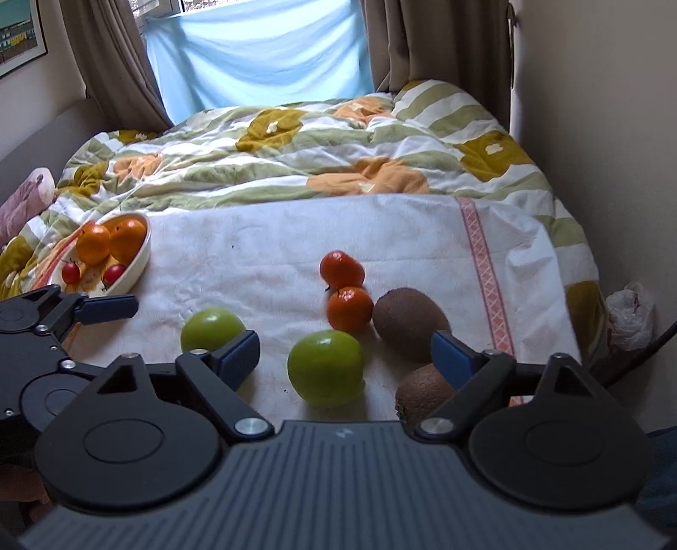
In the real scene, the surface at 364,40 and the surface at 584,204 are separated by 1150 millimeters, point to point.
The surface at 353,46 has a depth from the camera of 1220 millimeters.
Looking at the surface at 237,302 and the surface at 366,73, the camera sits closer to the surface at 237,302.
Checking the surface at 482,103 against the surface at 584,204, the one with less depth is the surface at 584,204.
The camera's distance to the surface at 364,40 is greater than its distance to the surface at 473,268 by 916 millimeters.
